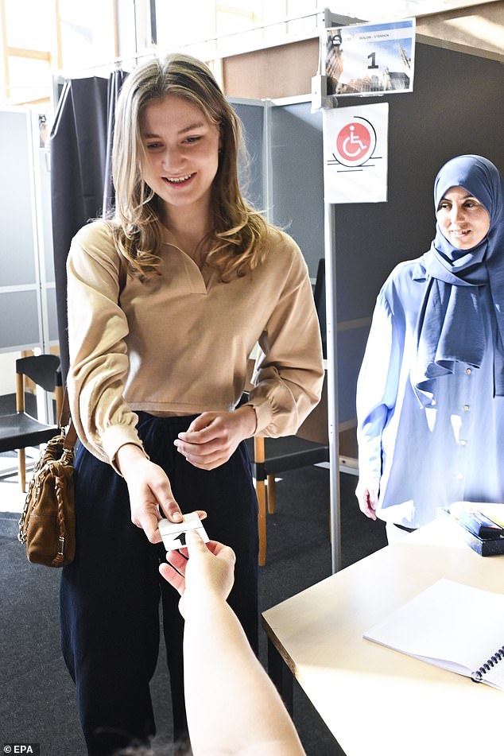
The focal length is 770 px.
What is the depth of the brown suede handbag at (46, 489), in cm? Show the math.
Edge pixels: (66, 388), (65, 566)
True size ≈ 34.4 cm
Apparent size = sqrt((66 - 65)^2 + (566 - 388)^2) = 178 px
Distance = focal length * true size / apparent size = 770 * 34.4 / 178 = 148.8 cm
